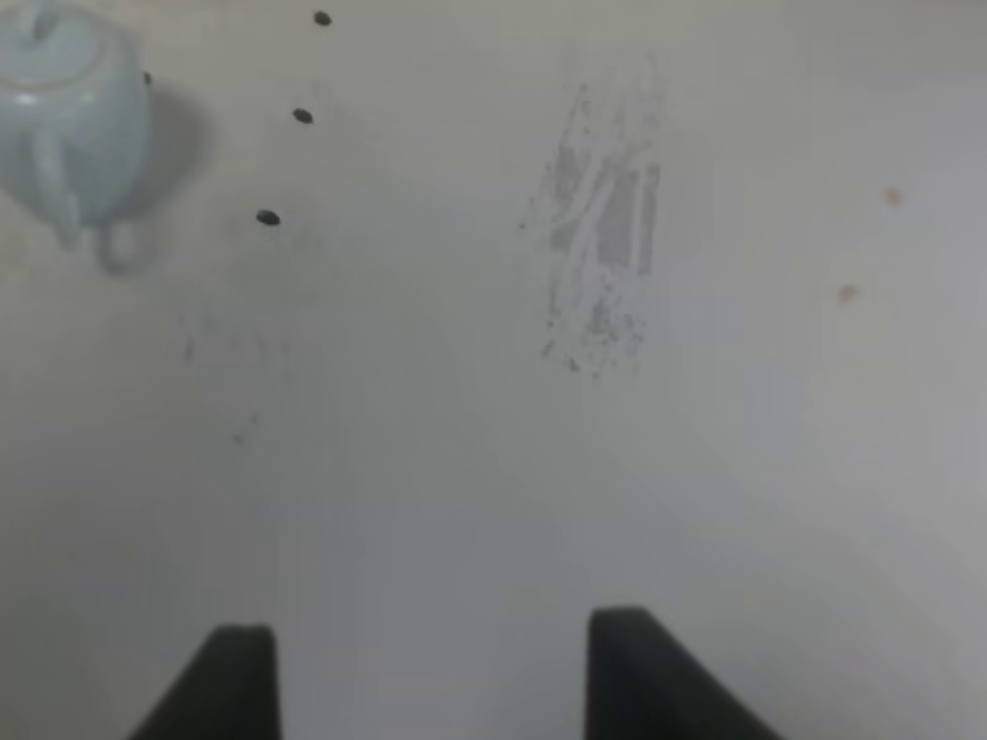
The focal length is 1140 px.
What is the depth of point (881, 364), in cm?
45.0
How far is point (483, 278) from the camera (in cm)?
46.6
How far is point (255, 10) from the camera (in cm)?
55.1
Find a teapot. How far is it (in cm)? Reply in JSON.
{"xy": [50, 84], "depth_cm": 41.4}
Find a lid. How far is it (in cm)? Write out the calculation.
Location: (42, 42)
Edges: (12, 10), (96, 57)
Size in the image = √((96 - 12)² + (57 - 10)²) = 96 px
True size ≈ 3.6 cm
Depth = focal length · true size / size in the image = 1140 · 3.6 / 96 = 42.8 cm
